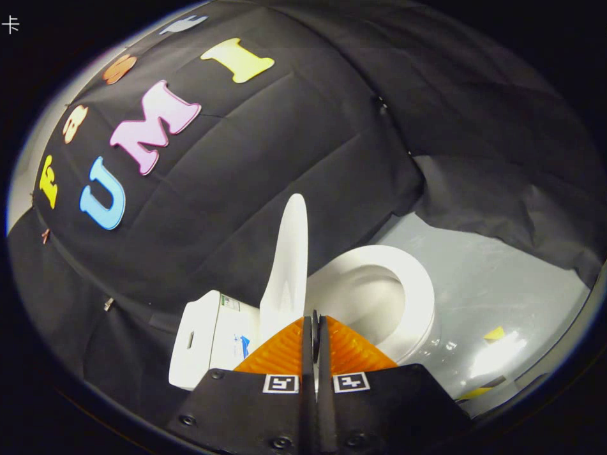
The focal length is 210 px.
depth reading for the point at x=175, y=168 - 0.631 metres
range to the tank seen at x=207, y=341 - 0.372 metres
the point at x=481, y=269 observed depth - 0.569 metres
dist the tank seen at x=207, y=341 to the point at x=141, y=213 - 0.658 metres
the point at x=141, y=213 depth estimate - 0.677 metres
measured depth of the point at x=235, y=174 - 0.687 metres
